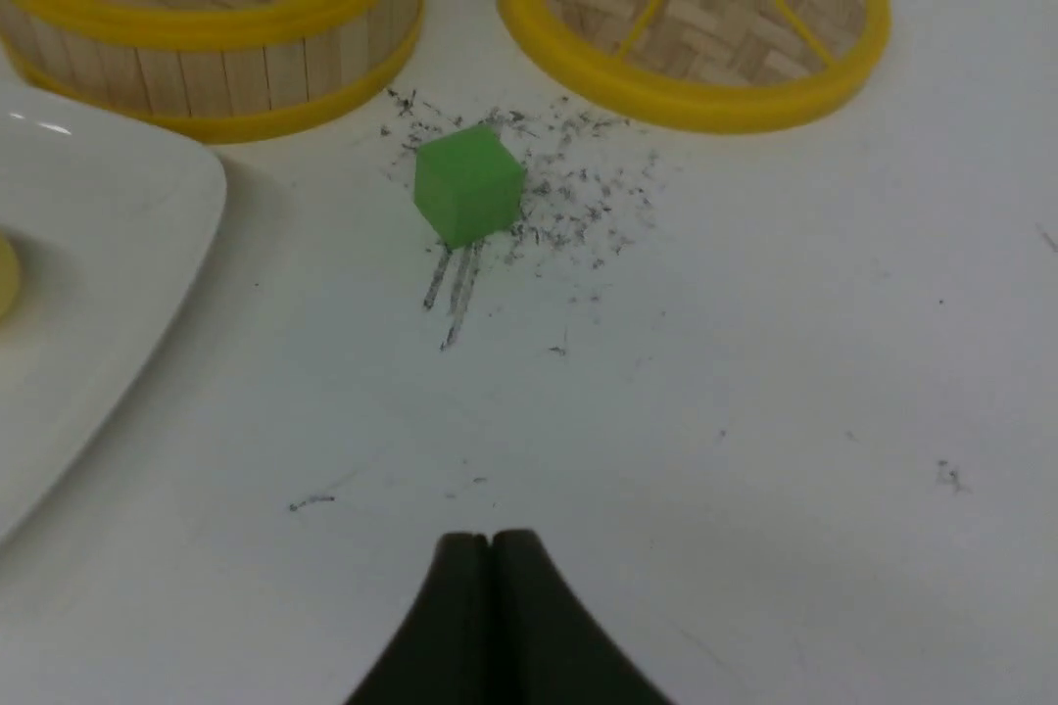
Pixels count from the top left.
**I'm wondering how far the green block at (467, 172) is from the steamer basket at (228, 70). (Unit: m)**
0.115 m

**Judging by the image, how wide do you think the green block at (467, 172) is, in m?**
0.050 m

